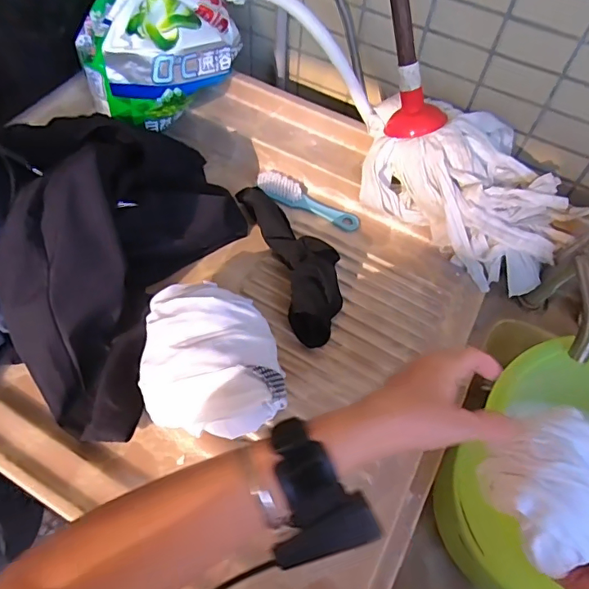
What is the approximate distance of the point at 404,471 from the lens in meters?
0.489

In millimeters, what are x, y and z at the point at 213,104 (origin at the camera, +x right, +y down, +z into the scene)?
(-126, -298, 761)

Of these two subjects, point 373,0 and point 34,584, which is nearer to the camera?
point 34,584

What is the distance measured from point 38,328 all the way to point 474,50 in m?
0.676

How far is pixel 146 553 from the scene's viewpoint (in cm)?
25.6

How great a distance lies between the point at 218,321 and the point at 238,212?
226 millimetres

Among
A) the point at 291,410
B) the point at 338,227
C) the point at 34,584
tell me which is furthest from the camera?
the point at 338,227

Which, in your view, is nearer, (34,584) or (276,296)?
(34,584)

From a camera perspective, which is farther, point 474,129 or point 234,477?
point 474,129

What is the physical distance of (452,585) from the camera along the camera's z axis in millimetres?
718

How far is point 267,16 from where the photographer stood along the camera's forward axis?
2.601ft

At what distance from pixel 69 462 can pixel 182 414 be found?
122 millimetres

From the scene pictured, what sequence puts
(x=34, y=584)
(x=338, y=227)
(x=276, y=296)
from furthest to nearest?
(x=338, y=227) → (x=276, y=296) → (x=34, y=584)

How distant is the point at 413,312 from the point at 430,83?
1.286 feet

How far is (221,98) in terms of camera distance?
0.765 m

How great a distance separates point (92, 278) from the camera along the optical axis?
0.488 m

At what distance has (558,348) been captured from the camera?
1.987 feet

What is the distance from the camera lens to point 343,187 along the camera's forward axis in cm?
71.2

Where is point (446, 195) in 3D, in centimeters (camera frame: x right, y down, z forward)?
(18.3, -11.9, 58.4)

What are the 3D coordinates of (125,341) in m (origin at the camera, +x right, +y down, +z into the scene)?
(-0.177, 0.049, 0.507)

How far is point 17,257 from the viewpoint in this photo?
1.552ft

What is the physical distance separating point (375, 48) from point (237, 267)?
0.423 meters

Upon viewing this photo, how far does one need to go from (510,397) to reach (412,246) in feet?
0.815
